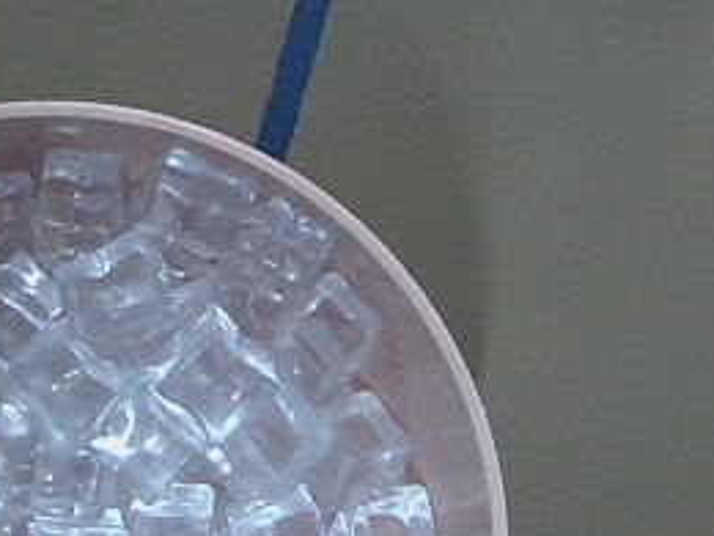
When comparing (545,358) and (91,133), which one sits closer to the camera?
(91,133)

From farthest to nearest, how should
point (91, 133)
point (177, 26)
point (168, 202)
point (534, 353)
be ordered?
point (534, 353) > point (177, 26) > point (168, 202) > point (91, 133)

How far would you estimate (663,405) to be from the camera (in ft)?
1.288

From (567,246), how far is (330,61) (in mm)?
88

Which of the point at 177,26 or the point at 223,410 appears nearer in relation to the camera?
the point at 223,410

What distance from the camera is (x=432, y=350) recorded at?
292 millimetres

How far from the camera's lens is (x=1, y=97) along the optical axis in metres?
0.361

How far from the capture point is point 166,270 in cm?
31.9

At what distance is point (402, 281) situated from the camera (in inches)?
11.03

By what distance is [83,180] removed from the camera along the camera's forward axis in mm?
318

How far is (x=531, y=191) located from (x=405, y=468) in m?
0.092

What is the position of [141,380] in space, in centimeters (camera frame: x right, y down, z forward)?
(-5.4, 2.8, 32.1)

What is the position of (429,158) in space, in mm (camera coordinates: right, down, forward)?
(21, -32, 375)

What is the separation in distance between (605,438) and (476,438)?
0.113 meters

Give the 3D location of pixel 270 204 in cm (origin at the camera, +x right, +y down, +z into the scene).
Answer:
(-2.1, -1.5, 30.3)

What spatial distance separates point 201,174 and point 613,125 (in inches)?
5.36

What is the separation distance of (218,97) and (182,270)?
0.070 meters

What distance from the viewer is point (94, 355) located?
1.053ft

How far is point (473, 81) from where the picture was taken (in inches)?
14.67

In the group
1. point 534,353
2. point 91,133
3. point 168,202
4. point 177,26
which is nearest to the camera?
point 91,133

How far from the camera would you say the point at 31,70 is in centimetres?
36.1

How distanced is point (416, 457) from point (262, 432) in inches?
1.67

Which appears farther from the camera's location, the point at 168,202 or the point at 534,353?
the point at 534,353
